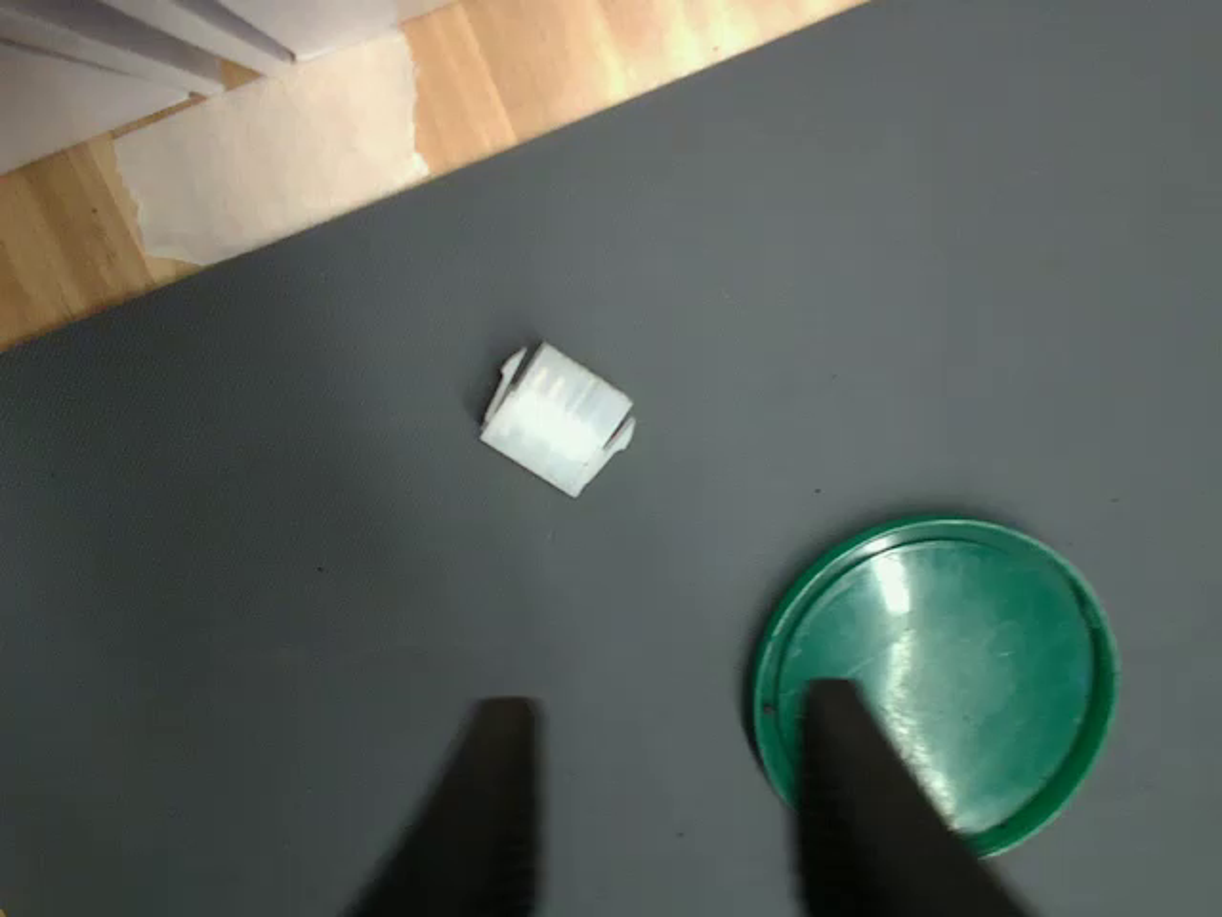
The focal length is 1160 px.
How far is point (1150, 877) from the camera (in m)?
0.296
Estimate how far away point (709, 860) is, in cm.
28.2
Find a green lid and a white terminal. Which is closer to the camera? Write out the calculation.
Green lid: pixel (974, 640), depth ≈ 27.5 cm
White terminal: pixel (554, 419), depth ≈ 24.1 cm
Comparison: 24.1 < 27.5
Answer: white terminal
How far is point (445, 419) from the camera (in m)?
0.253
